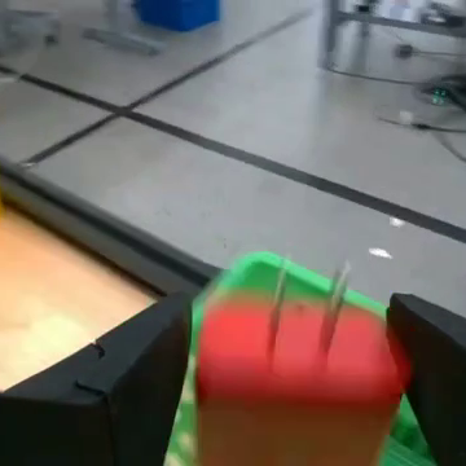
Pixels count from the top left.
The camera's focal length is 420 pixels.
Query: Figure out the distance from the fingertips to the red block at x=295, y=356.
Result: From the end effector fingertips to the red block at x=295, y=356 it is 2.3 cm.
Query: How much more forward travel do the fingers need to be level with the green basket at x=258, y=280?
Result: The axial distance from the jaws to the green basket at x=258, y=280 is 2.4 cm.
